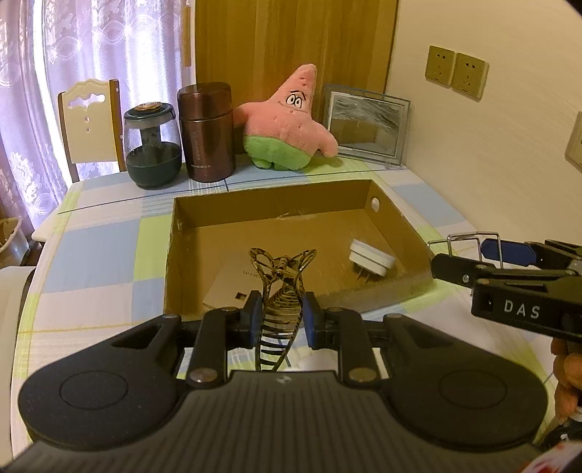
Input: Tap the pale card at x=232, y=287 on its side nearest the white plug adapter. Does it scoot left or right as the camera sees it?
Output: left
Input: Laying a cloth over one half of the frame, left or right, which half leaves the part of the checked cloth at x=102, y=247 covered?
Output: left
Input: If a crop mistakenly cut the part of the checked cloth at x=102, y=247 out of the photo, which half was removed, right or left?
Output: left
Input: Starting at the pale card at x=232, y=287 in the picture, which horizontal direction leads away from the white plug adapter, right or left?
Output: left
